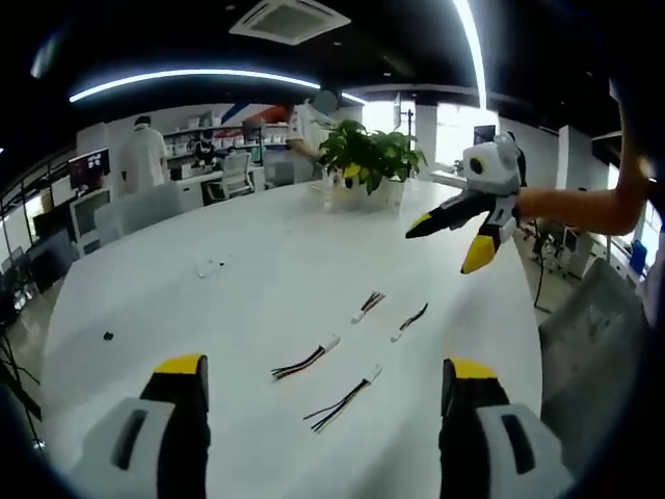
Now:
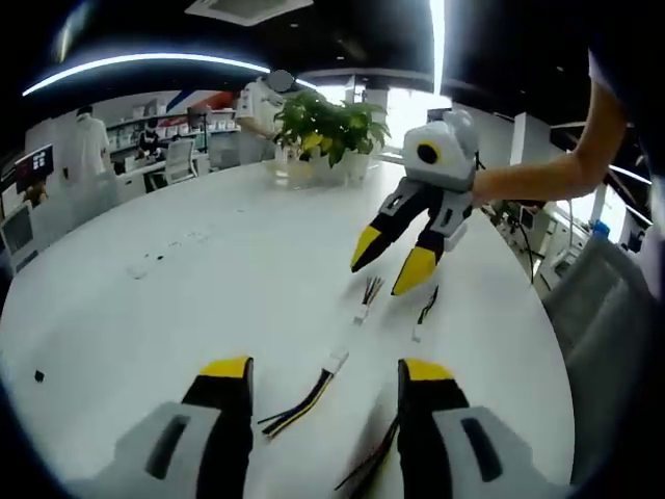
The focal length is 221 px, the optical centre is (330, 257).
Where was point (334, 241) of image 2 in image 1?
[357, 262]
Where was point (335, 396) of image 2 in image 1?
[323, 364]
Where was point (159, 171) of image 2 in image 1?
[216, 180]
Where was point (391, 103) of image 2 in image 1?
[440, 119]
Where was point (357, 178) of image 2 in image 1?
[394, 204]
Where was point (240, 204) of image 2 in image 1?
[289, 224]
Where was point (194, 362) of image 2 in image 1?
[240, 334]
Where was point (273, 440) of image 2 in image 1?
[277, 383]
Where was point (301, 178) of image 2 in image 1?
[344, 203]
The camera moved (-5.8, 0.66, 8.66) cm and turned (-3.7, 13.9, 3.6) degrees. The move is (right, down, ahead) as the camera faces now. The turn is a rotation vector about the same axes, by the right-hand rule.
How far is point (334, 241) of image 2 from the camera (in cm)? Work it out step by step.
Same point in image 1: (357, 262)
Lens distortion: small
Corrected for the turn = (357, 262) rotated by (3.7, -13.9, -3.6) degrees = (303, 248)
Disparity in x = 303 − 334 = -31 px
Pixels from centre = 303 − 330 = -27 px
Depth = (focal length × move right − pixels from centre × move ahead) / disparity = (221 × (-5.8) − (-27) × 8.66) / (-31) = (-1281.8 − (-233.82)) / (-31) = -1047.98 / (-31) = 33.8 cm
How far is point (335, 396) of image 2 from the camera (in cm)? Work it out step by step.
Same point in image 1: (323, 364)
Lens distortion: too large to triangulate
Depth ≈ 13.5 cm
